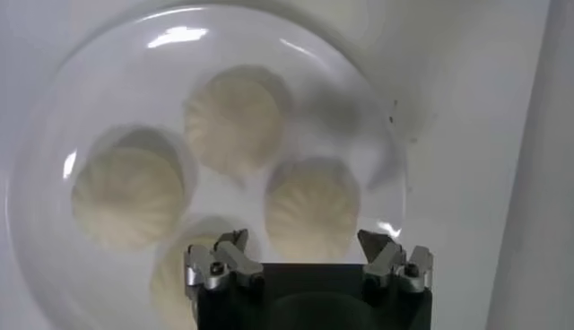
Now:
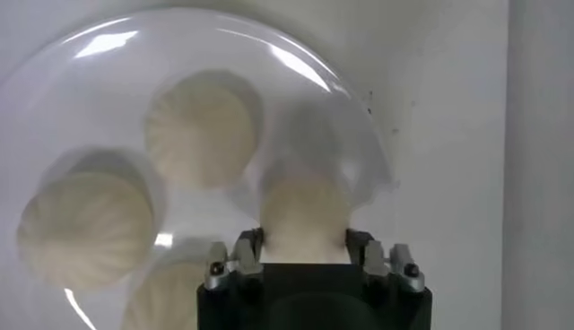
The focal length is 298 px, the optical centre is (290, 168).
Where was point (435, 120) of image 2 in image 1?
[453, 131]
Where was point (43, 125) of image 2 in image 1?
[97, 102]
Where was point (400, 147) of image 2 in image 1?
[416, 153]
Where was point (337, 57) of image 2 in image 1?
[367, 62]
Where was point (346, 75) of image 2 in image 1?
[373, 80]
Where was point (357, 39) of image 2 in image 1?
[388, 46]
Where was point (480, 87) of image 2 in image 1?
[503, 103]
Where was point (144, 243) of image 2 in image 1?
[174, 215]
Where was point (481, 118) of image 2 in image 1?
[499, 134]
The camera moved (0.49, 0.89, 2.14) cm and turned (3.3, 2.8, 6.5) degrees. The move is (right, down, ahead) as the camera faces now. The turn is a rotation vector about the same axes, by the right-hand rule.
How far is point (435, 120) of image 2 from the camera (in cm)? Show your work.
In image 1: (453, 131)
Lens distortion: small
Corrected for the turn = (453, 131) rotated by (-3.3, -2.8, -6.5) degrees = (429, 132)
Disparity in y = 132 − 120 = 12 px
Pixels from centre = 132 − 168 = -36 px
Depth = (focal length × move down − pixels from centre × move ahead) / disparity = (298 × 0.89 − (-36) × 2.14) / 12 = (265.22 − (-77.04)) / 12 = 342.26 / 12 = 28.5 cm
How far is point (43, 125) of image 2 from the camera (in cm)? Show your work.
In image 1: (97, 102)
Lens distortion: small
Corrected for the turn = (97, 102) rotated by (-3.3, -2.8, -6.5) degrees = (72, 141)
Disparity in x = 72 − 43 = 29 px
Pixels from centre = 72 − 290 = -218 px
Depth = (focal length × move right − pixels from centre × move ahead) / disparity = (298 × 0.49 − (-218) × 2.14) / 29 = (146.02 − (-466.52)) / 29 = 612.54 / 29 = 21.1 cm
